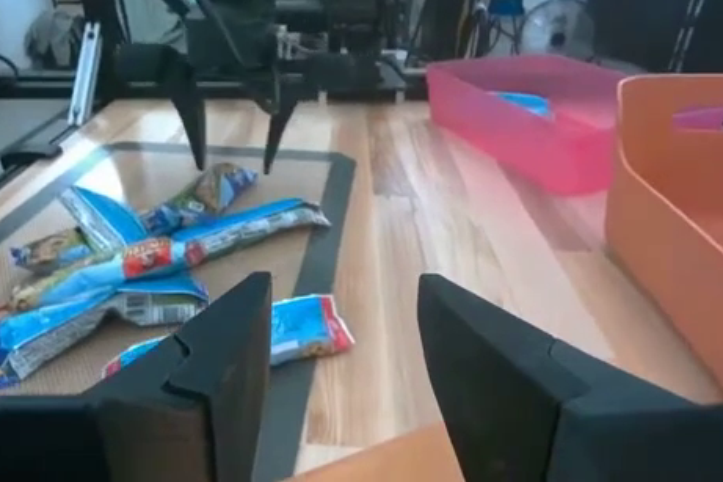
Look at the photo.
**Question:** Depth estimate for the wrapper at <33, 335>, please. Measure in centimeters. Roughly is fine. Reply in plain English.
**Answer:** Somewhere near 28 centimeters.

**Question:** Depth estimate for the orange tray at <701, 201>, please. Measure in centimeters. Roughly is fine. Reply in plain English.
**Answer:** Somewhere near 39 centimeters.

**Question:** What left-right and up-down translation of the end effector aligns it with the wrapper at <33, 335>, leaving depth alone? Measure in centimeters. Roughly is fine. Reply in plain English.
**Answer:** Move the gripper 16 centimeters left and 11 centimeters down.

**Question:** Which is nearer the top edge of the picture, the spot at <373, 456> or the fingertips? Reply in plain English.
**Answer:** The fingertips are nearer the top of the picture than the spot at <373, 456>.

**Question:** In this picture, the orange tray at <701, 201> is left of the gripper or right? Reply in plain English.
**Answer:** Right, I think.

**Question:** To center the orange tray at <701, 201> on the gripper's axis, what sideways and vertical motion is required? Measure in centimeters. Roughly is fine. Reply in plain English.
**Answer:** In the gripper frame, pointing the fingers straight at the orange tray at <701, 201> calls for a shift of 31 centimeters right and 8 centimeters down.

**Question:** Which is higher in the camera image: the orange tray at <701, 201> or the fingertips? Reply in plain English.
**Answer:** The orange tray at <701, 201> is higher in the camera image.

